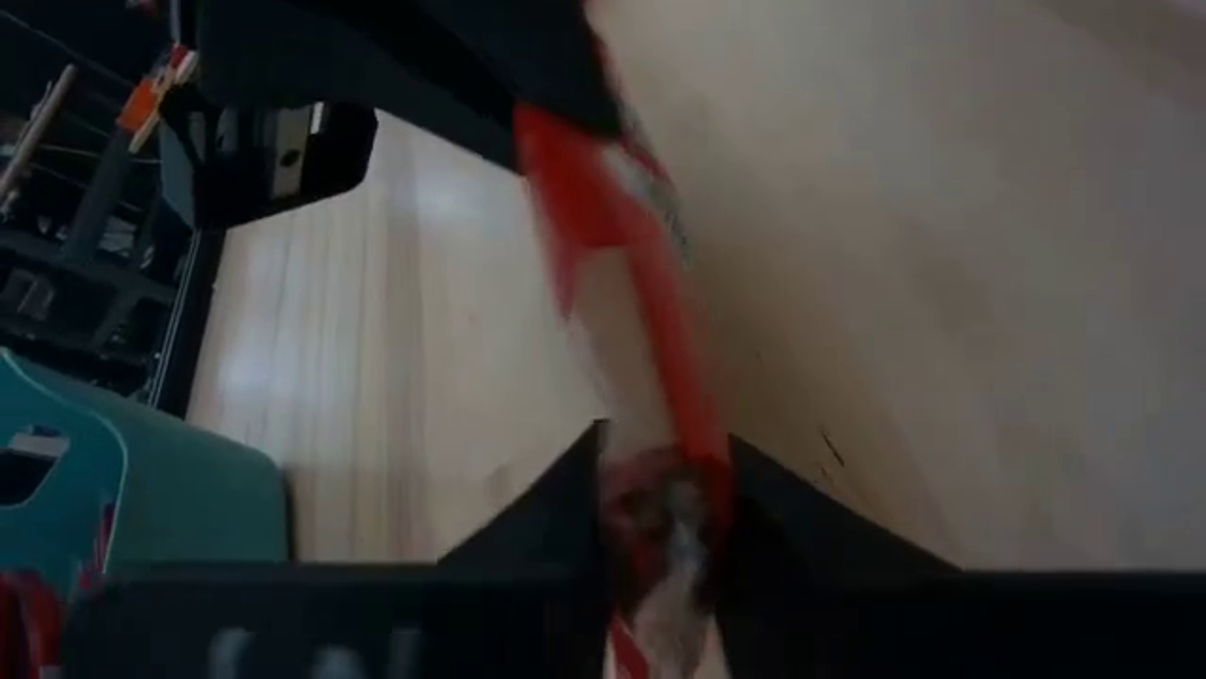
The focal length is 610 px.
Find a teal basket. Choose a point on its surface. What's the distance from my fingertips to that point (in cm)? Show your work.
Where the fingertips would meet: pixel (663, 452), depth ~ 11.0 cm
Teal basket: pixel (191, 487), depth ~ 25.7 cm
Ahead = object depth - fingertip depth = 25.7 - 11.0 = 14.7 cm
Right of the fingertips ~ -18.7 cm
Down from the fingertips ~ 4.2 cm
Distance = sqrt(ahead**2 + right**2 + down**2) = sqrt(14.7**2 + (-18.7)**2 + 4.2**2) = 24.2 cm
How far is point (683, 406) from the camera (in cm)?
8.9
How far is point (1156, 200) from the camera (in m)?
0.12
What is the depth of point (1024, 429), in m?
0.12
